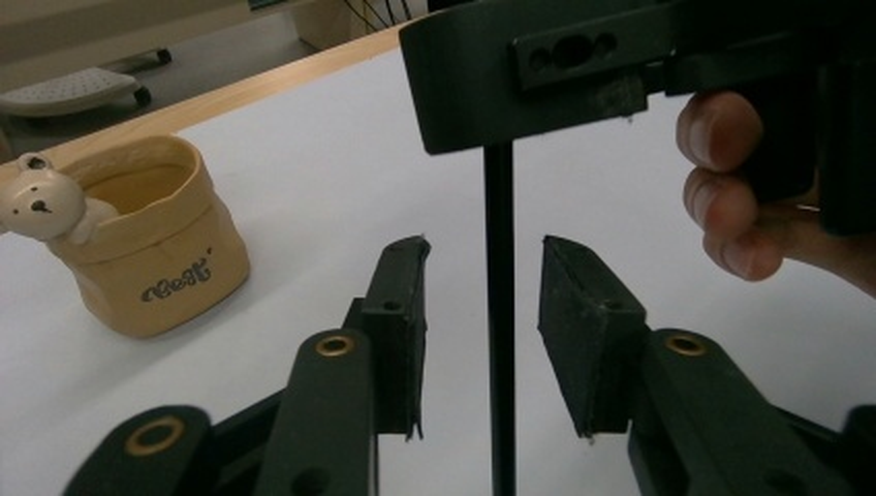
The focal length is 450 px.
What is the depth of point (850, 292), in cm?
24.2
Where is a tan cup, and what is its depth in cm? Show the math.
Position in the image: (160, 265)
Opposite edges: (100, 152), (185, 322)
Size in the image = √((185 - 100)² + (322 - 152)²) = 190 px
Actual size ≈ 9.8 cm
Distance from the camera = focal length × actual size / size in the image = 450 × 9.8 / 190 = 23.2 cm
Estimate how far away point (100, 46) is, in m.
1.156
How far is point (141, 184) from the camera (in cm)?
24.8
